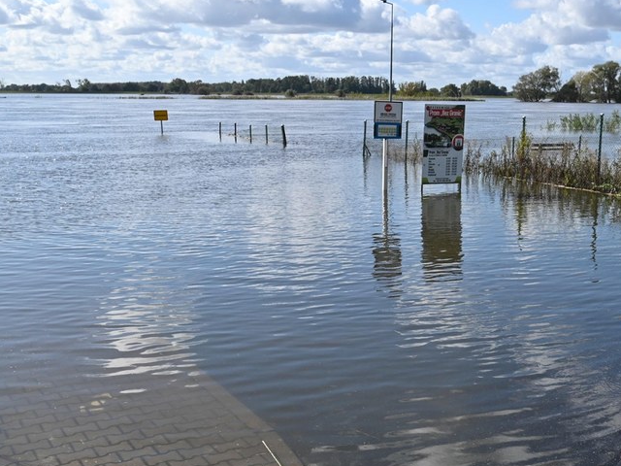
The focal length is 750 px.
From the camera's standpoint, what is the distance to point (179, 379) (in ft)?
23.1

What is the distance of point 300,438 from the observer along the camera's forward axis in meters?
5.69

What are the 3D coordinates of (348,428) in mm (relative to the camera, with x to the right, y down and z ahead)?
(303, 1496, 5799)

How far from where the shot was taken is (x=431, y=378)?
672 cm

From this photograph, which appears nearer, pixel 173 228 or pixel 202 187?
pixel 173 228

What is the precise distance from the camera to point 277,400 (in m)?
6.42

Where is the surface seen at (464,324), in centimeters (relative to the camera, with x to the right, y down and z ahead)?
(174, 104, 834)

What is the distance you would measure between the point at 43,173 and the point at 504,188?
53.1ft

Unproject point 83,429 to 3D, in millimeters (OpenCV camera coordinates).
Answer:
(-1679, 1483, 6058)

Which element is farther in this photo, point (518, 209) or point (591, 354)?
point (518, 209)

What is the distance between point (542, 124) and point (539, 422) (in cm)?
6363

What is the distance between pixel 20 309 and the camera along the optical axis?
9684 mm

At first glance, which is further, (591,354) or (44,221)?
(44,221)

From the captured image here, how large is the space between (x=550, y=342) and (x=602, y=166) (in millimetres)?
14505

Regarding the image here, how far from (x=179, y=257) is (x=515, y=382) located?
23.7 ft

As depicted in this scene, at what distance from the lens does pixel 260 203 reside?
63.0ft

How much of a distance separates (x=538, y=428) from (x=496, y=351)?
1.81 metres

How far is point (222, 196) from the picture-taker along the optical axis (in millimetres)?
20726

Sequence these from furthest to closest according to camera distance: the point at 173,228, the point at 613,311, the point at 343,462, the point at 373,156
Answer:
the point at 373,156
the point at 173,228
the point at 613,311
the point at 343,462

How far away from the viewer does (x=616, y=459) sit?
16.4ft

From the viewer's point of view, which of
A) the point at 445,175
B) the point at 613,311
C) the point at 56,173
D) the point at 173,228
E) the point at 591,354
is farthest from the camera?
the point at 56,173

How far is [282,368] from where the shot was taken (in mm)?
7174

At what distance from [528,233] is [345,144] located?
30082mm
